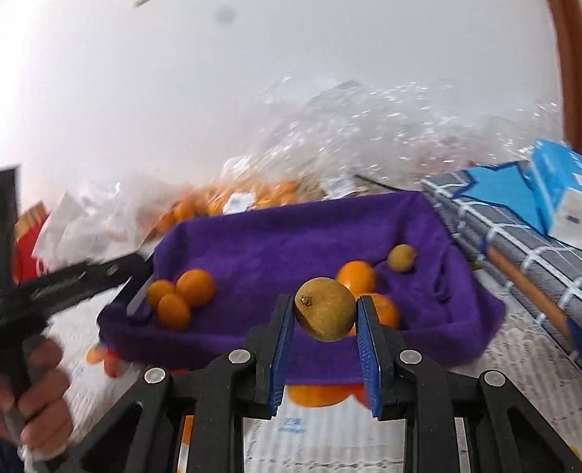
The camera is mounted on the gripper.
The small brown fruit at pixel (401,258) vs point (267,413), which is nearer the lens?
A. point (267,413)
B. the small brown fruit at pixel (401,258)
A
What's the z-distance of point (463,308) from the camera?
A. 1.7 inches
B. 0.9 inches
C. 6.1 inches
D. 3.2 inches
C
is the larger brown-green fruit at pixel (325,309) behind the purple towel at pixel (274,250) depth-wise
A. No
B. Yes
A
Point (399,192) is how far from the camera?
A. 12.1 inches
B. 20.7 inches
A
